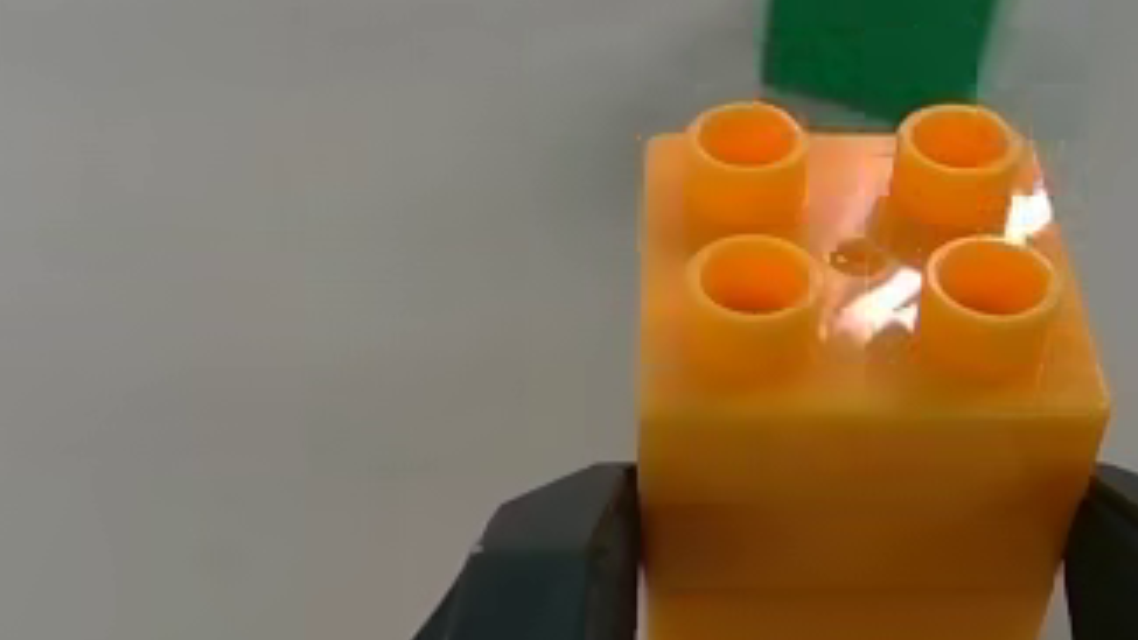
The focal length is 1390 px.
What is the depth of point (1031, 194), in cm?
10.5
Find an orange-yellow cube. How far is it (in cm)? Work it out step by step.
Location: (870, 414)
Endpoints: (639, 410), (1108, 410)
Span in the image = 1108 − 639 = 469 px
Actual span ≈ 3.1 cm
Distance from the camera = focal length × actual span ÷ span in the image = 1390 × 3.1 ÷ 469 = 9.2 cm
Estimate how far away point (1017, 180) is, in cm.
10.5
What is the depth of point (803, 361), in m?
0.09
